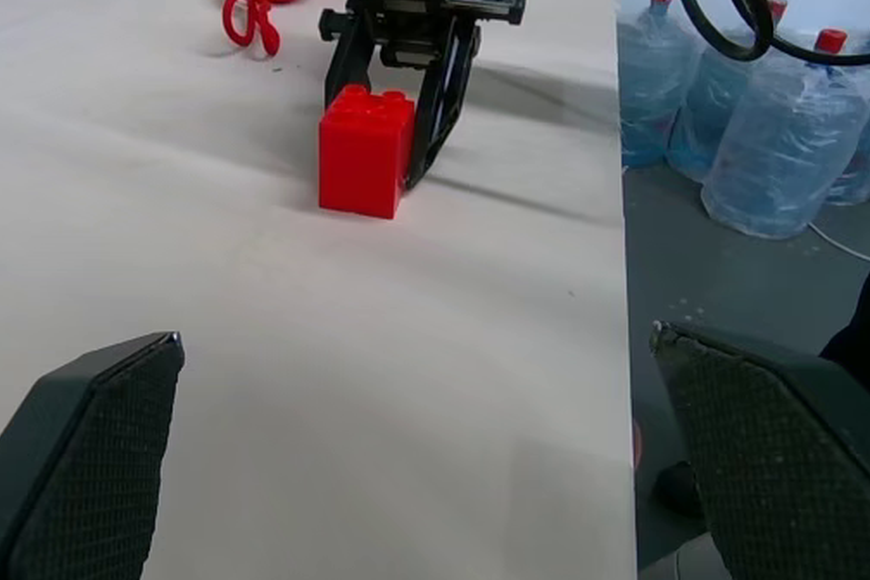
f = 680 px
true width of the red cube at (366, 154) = 35 millimeters
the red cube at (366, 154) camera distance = 258 millimeters
